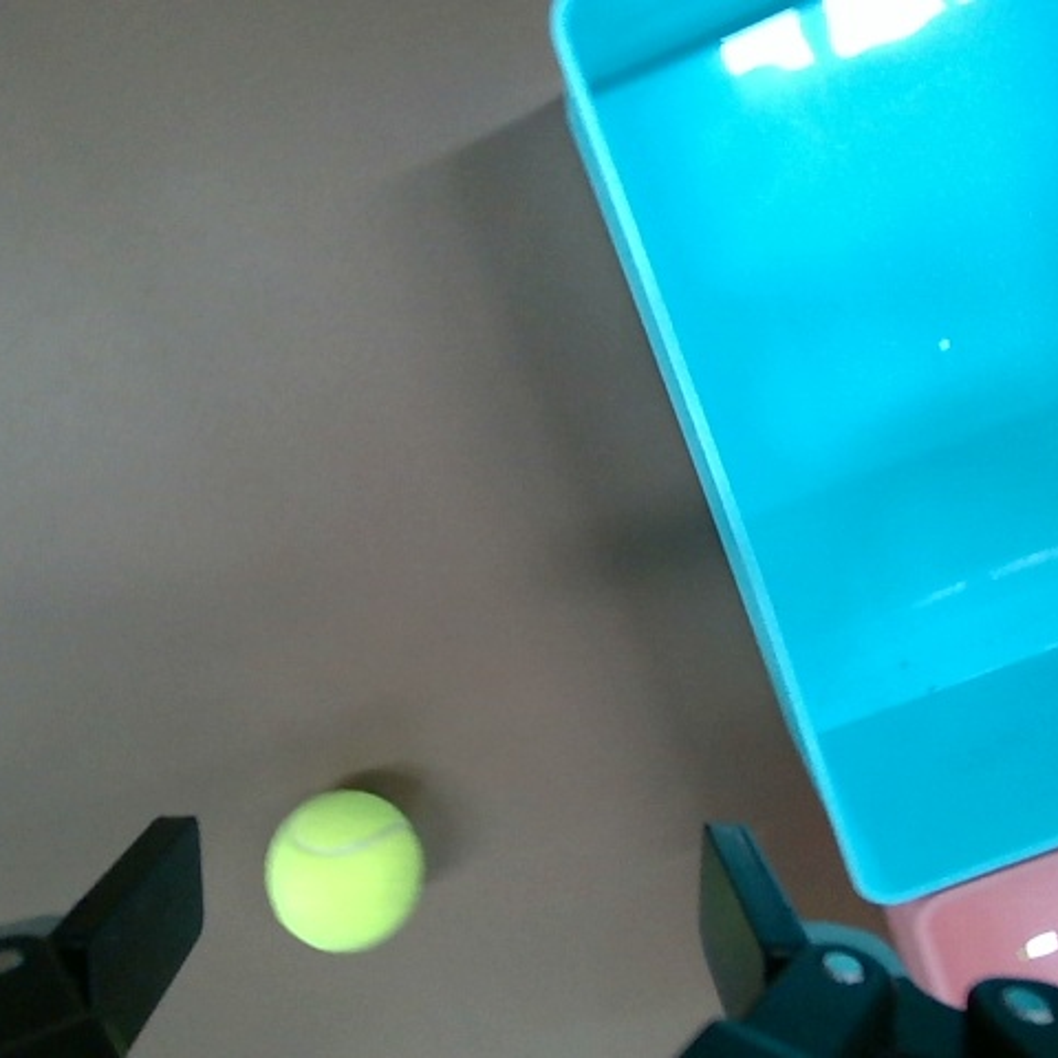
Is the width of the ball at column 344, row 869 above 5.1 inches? no
